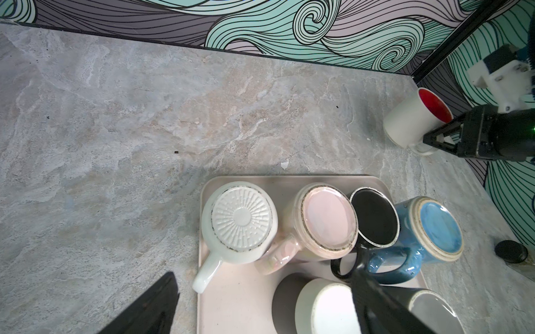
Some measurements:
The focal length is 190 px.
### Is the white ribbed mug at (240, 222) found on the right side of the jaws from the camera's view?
No

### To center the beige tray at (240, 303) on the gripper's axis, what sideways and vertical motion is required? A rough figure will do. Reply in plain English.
The in-plane displacement between the gripper axis and the beige tray at (240, 303) amounts to 3 centimetres left and 18 centimetres down.

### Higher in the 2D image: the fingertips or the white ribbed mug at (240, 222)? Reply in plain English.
The white ribbed mug at (240, 222) is higher in the 2D image.

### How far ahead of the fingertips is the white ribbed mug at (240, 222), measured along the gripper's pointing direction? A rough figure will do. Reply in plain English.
Looking down the gripper's axis, the fingertips are behind the white ribbed mug at (240, 222) by 11 centimetres.

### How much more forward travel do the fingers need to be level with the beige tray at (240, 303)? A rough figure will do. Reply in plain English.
To be level with the beige tray at (240, 303), the gripper must still advance 9 centimetres.

